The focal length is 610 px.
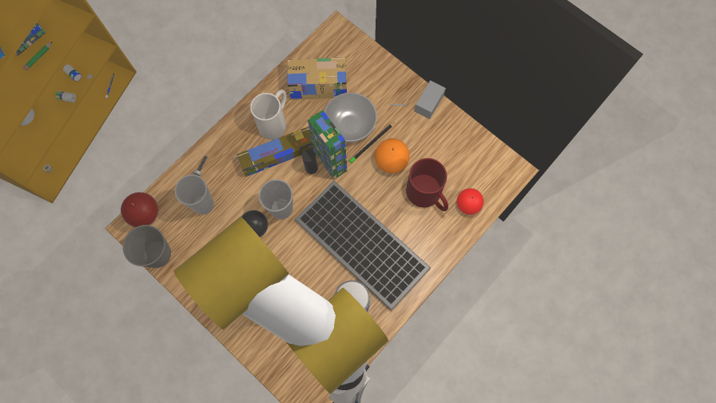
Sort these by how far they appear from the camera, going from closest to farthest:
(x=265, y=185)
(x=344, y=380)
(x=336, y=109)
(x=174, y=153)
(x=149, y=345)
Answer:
(x=344, y=380), (x=265, y=185), (x=336, y=109), (x=149, y=345), (x=174, y=153)

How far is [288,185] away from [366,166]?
0.22m

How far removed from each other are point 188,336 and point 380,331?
63.03 inches

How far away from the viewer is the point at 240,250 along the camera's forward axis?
2.372 ft

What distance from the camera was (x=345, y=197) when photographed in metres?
1.41

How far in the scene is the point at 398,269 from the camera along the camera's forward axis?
1.36 metres

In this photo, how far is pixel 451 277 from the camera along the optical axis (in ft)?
7.50

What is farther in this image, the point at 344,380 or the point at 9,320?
the point at 9,320

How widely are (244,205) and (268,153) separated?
0.434ft

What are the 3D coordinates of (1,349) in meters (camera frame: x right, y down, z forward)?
(-1.292, 0.534, 2.218)

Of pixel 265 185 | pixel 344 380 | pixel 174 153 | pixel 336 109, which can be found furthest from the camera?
pixel 174 153

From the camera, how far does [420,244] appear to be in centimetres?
139.5

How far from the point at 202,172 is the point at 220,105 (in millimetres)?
1114

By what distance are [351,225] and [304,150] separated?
21.2 cm

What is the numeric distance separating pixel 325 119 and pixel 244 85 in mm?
1345

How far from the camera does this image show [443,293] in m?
2.27

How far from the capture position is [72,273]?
2299mm

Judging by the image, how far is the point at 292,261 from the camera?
1.39m

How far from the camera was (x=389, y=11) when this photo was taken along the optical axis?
1.76 meters

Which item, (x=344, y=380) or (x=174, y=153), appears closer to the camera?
(x=344, y=380)

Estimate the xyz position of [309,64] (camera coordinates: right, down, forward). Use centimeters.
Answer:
(-11.4, -32.4, 144.6)

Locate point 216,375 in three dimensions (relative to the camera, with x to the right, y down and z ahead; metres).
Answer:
(-0.503, 0.620, 2.186)

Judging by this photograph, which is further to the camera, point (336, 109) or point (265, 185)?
point (336, 109)
